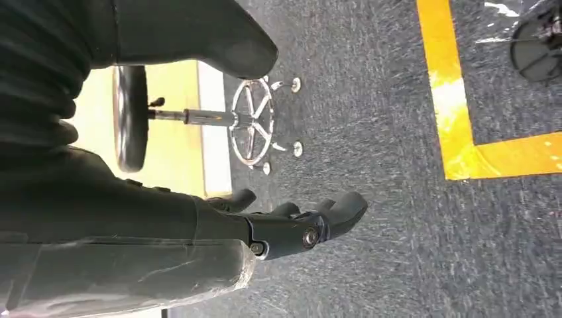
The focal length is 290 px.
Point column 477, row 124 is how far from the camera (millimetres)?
About 497 millimetres.
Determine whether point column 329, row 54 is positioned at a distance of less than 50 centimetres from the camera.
Nope.
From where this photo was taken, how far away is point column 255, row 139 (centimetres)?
About 108.9 centimetres.
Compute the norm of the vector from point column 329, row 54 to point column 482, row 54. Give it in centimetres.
About 38.1 centimetres.
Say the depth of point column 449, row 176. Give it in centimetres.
About 54.2 centimetres.
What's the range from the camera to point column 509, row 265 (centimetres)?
About 46.7 centimetres.
